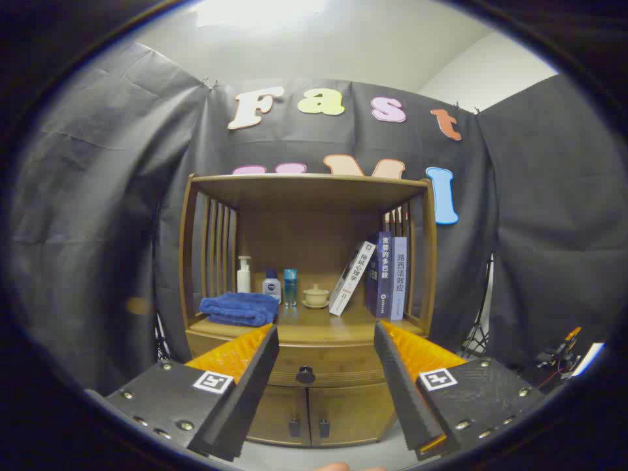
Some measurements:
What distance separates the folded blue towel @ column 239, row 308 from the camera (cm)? 45.3 centimeters
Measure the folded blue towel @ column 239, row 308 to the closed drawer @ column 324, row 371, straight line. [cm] 25.3 centimeters
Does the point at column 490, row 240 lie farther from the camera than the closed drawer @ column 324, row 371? Yes
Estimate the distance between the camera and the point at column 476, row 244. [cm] 79.6 centimeters
